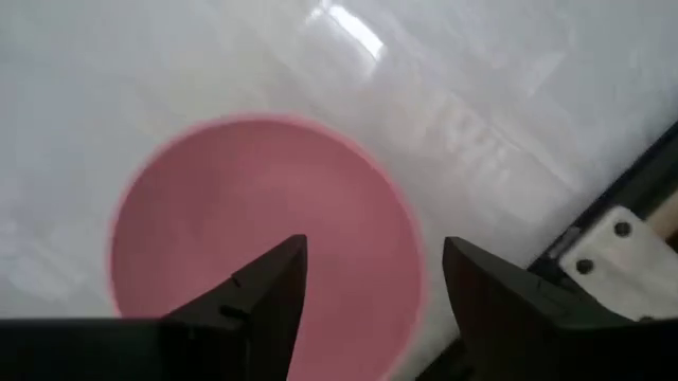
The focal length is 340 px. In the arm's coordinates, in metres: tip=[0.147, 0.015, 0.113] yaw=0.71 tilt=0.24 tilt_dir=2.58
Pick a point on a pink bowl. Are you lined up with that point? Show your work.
Pink bowl: at (260, 179)
Going straight down, the gripper lands at: (372, 202)
Gap right in the picture ≈ -0.069 m
Gap up in the picture ≈ 0.015 m
Picture right, in the arm's axes = (cos(yaw), sin(yaw)) = (cos(0.71), sin(0.71)) = (0.758, 0.652)
Picture up, in the arm's axes = (-sin(yaw), cos(yaw)) = (-0.652, 0.758)
Move = gap right × picture right + gap up × picture up = -0.069 × (0.758, 0.652) + 0.015 × (-0.652, 0.758) = (-0.062, -0.034) m
New position = tip + move = (0.147, 0.015) + (-0.062, -0.034) = (0.085, -0.019) m
Length of the move = √((-0.062)² + (-0.034)²) = 0.071 m
Lined up (within 0.02 m)? 0.071 ≥ 0.02, so no
